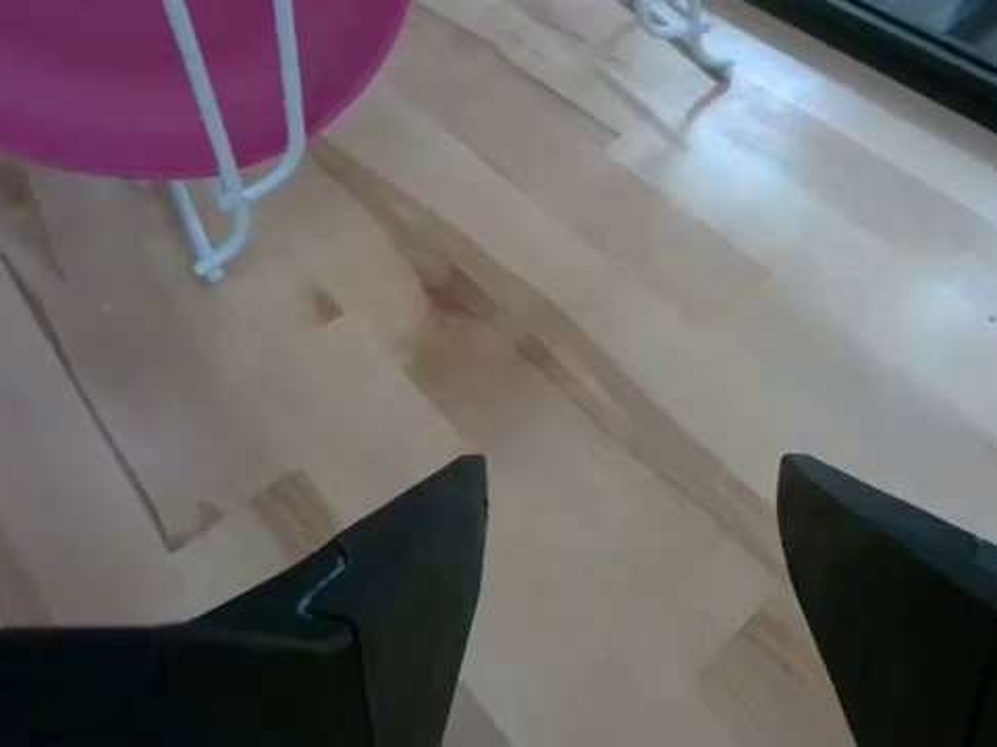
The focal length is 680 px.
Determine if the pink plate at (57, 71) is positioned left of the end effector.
Yes.
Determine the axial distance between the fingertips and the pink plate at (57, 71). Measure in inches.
Around 5.7 in.
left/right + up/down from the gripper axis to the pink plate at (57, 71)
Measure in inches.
7.3 in left, 2.8 in up.
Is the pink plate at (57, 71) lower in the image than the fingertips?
No.
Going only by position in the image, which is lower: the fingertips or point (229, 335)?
The fingertips.
